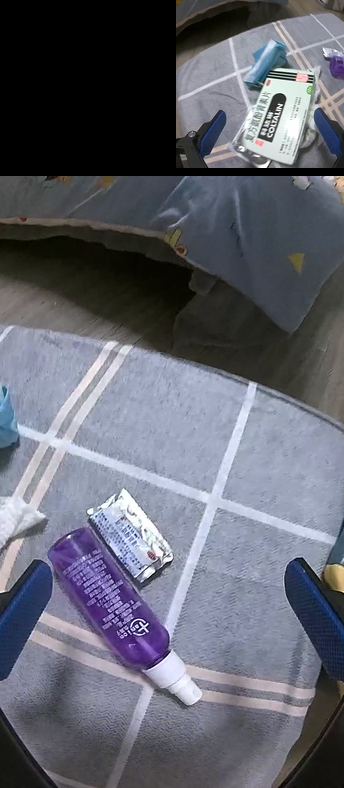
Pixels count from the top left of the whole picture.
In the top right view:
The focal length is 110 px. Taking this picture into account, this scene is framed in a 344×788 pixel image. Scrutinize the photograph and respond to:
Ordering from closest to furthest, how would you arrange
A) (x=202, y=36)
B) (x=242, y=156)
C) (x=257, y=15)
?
(x=242, y=156), (x=257, y=15), (x=202, y=36)

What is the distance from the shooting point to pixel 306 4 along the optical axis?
0.70m

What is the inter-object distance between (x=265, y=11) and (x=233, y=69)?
494mm

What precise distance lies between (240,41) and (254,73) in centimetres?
11.0

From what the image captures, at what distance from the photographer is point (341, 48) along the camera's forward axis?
200mm

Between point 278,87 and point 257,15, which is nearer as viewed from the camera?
point 278,87

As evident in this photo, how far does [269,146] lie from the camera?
0.11 meters

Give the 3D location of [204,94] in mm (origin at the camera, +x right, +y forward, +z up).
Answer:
(-107, 192, -20)

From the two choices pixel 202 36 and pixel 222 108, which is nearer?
pixel 222 108

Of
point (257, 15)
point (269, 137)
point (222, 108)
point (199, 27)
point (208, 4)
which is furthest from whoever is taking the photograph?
point (199, 27)

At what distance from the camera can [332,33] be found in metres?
0.22

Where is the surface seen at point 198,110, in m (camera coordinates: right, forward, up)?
(-0.115, 0.179, -0.050)

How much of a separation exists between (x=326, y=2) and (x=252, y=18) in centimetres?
69.8

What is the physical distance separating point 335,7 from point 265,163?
1.16m

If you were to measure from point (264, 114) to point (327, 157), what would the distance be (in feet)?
0.42

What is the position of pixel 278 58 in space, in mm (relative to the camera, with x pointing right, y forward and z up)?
(29, 172, 41)

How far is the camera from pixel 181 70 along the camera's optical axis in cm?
22.5

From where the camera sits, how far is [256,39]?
0.23m

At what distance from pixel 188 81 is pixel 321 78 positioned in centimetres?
27.5

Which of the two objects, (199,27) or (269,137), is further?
(199,27)

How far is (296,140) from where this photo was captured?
10.2 cm

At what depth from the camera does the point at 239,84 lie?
0.19m

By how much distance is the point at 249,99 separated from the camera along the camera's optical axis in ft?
0.59
